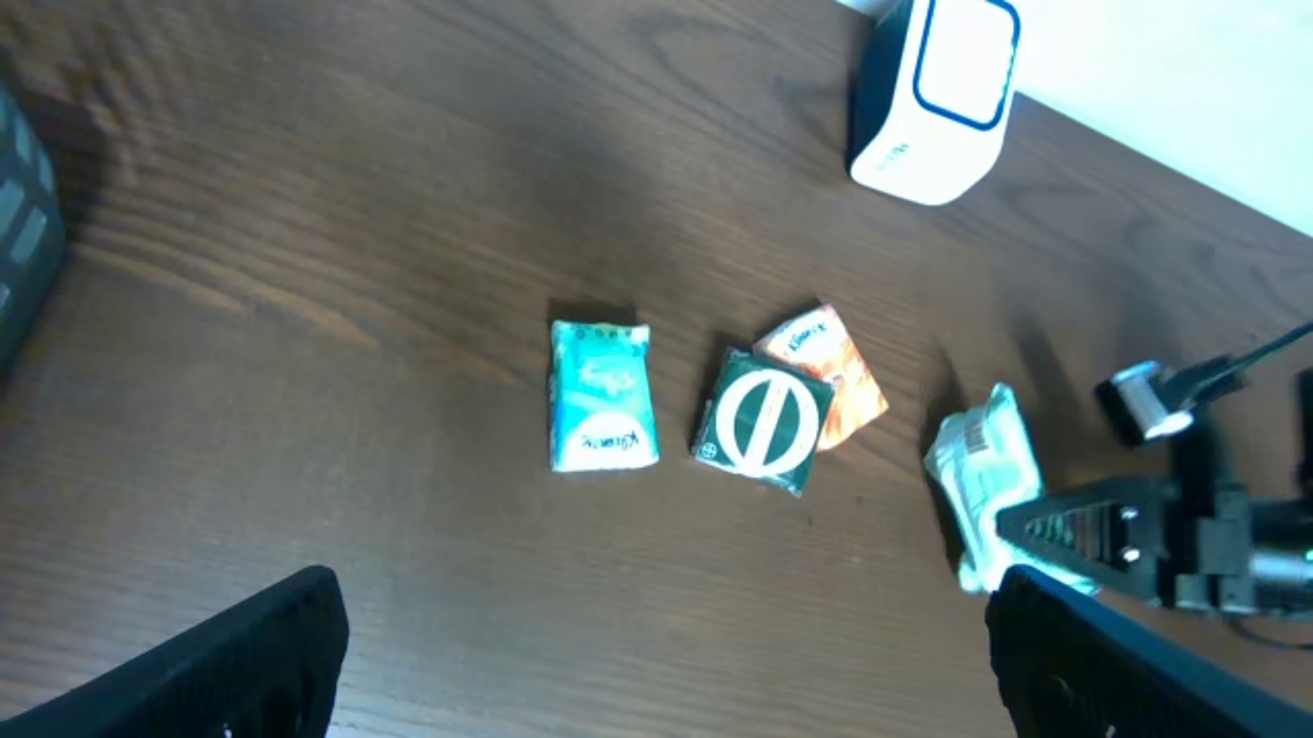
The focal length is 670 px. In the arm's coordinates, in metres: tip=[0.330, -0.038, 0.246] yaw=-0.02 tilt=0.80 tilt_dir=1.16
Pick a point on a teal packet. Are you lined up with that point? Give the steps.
Teal packet: at (604, 421)
Where the gripper would land if it went straight down: (467, 566)
Offset right in the image ≈ 0.056 m
Offset up in the image ≈ 0.071 m
Image right, in the arm's axes = (cos(yaw), sin(yaw)) = (cos(-0.02), sin(-0.02)) = (1.000, -0.020)
Image up, in the arm's axes = (-sin(yaw), cos(yaw)) = (0.020, 1.000)
Move = offset right × image right + offset up × image up = 0.056 × (1.000, -0.020) + 0.071 × (0.020, 1.000) = (0.057, 0.070) m
Goal = tip + move = (0.330, -0.038) + (0.057, 0.070) = (0.387, 0.032) m
Length of the move = √(0.057² + 0.070²) = 0.090 m
Lined up (within 0.02 m)? 0.090 ≥ 0.02, so no
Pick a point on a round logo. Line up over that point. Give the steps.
Round logo: at (786, 388)
Where the gripper would land if it went straight down: (467, 566)
Offset right in the image ≈ 0.153 m
Offset up in the image ≈ 0.095 m
Image right, in the arm's axes = (cos(yaw), sin(yaw)) = (cos(-0.02), sin(-0.02)) = (1.000, -0.020)
Image up, in the arm's axes = (-sin(yaw), cos(yaw)) = (0.020, 1.000)
Move = offset right × image right + offset up × image up = 0.153 × (1.000, -0.020) + 0.095 × (0.020, 1.000) = (0.155, 0.092) m
Goal = tip + move = (0.330, -0.038) + (0.155, 0.092) = (0.485, 0.054) m
Length of the move = √(0.155² + 0.092²) = 0.180 m
Lined up already (within 0.02 m)? 0.180 ≥ 0.02, so no
